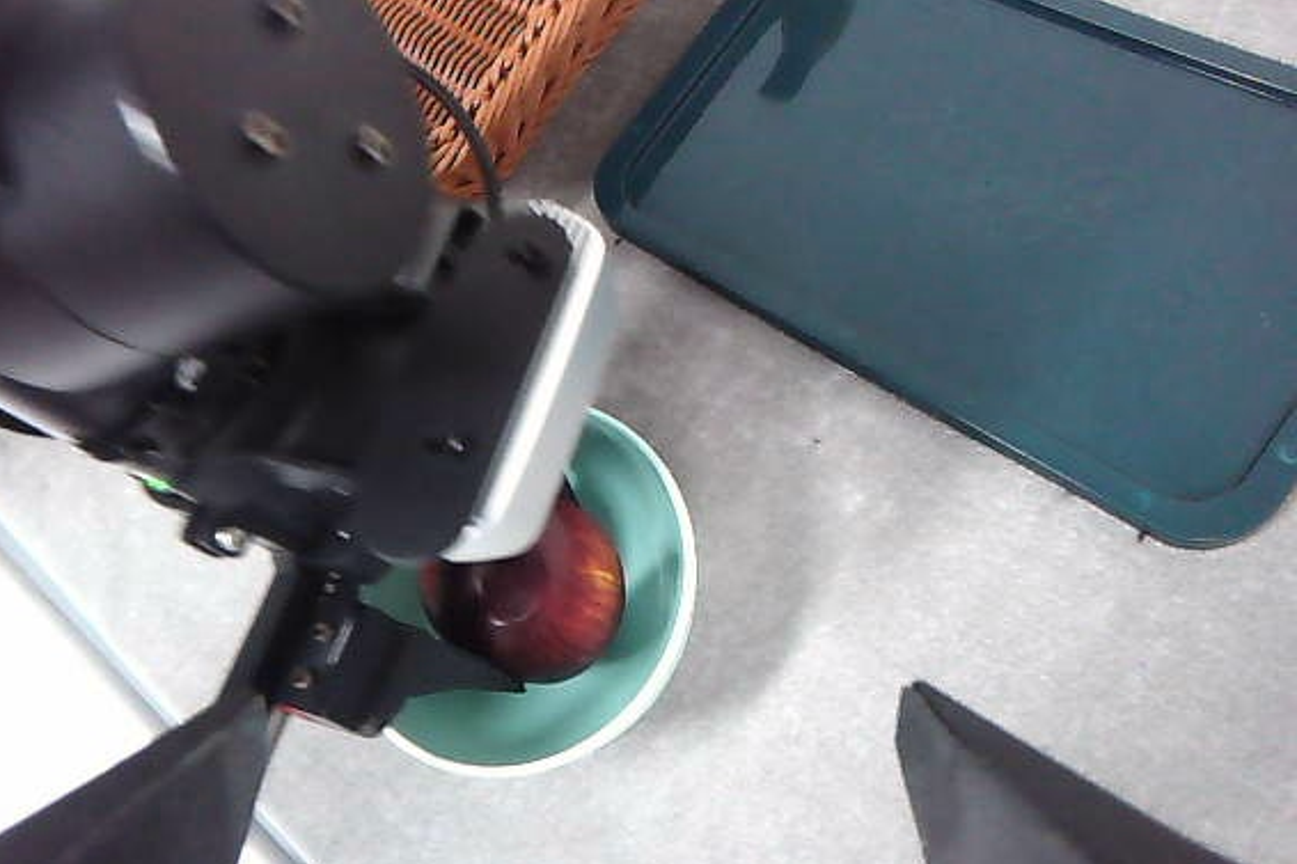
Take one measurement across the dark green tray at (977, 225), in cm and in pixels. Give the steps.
Real span ≈ 16.5 cm
Edges: (907, 399), (1122, 10)
Apparent span = √((1122 − 907)² + (399 − 10)²) = 444 px
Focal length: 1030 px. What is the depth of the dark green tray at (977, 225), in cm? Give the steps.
Distance = focal length × real span ÷ apparent span = 1030 × 16.5 ÷ 444 = 38.3 cm
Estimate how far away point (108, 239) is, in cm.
13.9
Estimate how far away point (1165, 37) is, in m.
0.363
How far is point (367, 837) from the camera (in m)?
0.362
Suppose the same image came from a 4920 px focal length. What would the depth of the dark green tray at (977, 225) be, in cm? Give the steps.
Distance = focal length × real span ÷ apparent span = 4920 × 16.5 ÷ 444 = 182.8 cm
